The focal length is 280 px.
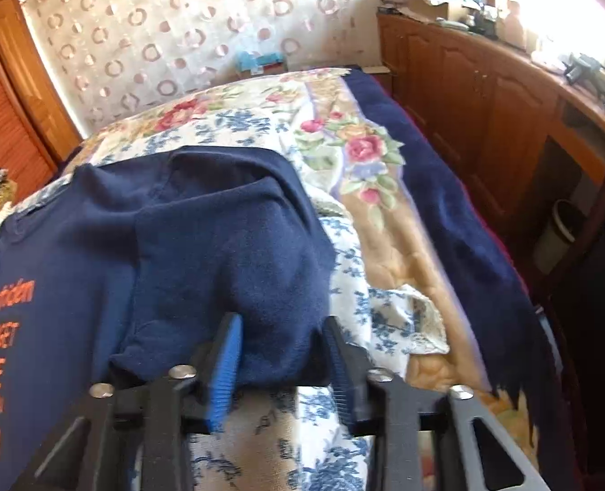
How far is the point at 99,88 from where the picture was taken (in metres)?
1.412

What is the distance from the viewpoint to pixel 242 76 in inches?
59.90

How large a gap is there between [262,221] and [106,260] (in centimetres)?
12.0

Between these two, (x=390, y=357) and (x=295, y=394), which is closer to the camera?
(x=295, y=394)

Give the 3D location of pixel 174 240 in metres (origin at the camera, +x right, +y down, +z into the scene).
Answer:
(-0.080, -0.004, 0.160)

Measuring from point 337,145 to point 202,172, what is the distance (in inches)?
21.91

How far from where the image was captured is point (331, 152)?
66.8cm

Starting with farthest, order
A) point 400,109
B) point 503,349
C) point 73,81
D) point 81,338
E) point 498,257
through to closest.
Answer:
1. point 73,81
2. point 400,109
3. point 498,257
4. point 503,349
5. point 81,338

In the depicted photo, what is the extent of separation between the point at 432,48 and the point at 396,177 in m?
1.054

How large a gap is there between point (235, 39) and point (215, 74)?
0.980 feet

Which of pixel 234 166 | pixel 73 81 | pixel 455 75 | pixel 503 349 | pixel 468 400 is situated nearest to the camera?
pixel 468 400

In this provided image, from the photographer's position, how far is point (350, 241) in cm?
43.7

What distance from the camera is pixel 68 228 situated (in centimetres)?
19.8

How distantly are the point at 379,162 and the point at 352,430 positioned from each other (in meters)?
0.630

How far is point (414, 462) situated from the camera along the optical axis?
0.043m

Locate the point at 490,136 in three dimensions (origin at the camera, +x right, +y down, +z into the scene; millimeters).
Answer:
(776, -443, 870)

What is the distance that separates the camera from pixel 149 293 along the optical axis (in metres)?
0.141

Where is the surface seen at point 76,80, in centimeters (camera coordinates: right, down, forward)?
(-168.0, -129.0, 128.3)

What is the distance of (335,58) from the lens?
161.1cm

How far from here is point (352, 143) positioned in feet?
2.246

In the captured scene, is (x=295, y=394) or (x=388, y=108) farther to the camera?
(x=388, y=108)

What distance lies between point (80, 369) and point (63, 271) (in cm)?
10.2

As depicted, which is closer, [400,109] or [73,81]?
[400,109]
